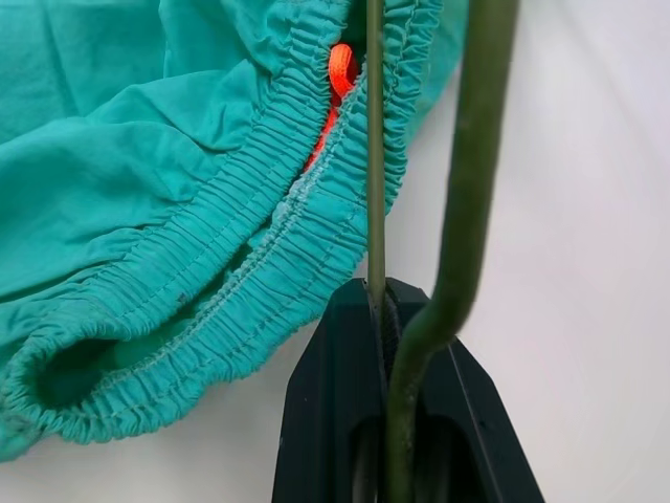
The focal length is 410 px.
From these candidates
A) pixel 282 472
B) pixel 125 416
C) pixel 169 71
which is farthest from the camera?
pixel 169 71

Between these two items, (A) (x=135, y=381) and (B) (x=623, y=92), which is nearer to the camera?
(A) (x=135, y=381)

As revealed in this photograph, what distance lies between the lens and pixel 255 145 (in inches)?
4.43

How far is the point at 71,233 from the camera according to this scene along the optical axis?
106 millimetres

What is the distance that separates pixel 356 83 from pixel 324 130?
14 millimetres

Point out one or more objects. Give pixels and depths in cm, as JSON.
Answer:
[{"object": "orange tag", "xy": [337, 84], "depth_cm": 10.6}]

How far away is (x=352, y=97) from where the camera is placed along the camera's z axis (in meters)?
0.099

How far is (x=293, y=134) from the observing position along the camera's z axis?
0.110 meters

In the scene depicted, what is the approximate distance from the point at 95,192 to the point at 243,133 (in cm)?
4.2

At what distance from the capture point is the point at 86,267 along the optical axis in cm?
10.3

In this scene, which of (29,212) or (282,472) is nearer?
(282,472)

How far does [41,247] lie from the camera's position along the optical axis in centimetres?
10.4

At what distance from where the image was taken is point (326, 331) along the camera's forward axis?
0.073m

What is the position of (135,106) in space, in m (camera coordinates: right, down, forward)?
(-0.056, -0.041, 0.117)

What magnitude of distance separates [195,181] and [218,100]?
0.026m

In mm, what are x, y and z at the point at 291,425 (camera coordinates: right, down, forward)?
(-6, 25, 58)

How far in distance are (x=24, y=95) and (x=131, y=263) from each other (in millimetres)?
59

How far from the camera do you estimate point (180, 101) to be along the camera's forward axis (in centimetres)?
11.6
